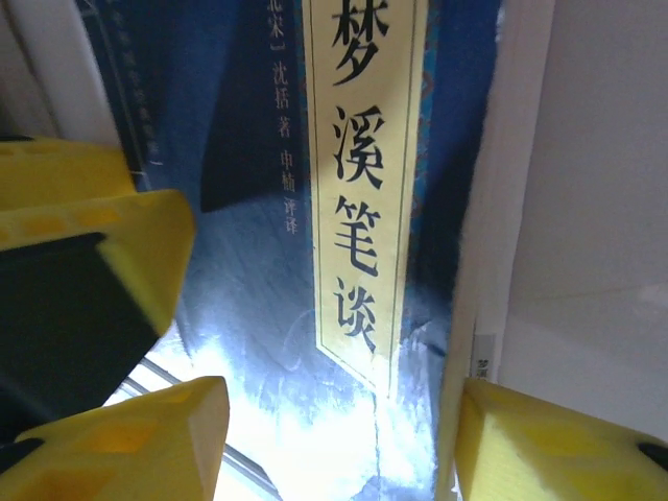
The photo places point (95, 481) at a depth of 60mm.
The photo places the yellow title strip at (365, 177) at a depth of 84mm.
The photo places point (221, 261) at a depth of 131mm.
The photo places point (655, 374) at a depth of 96mm.
The photo places point (23, 19) at a depth of 146mm.
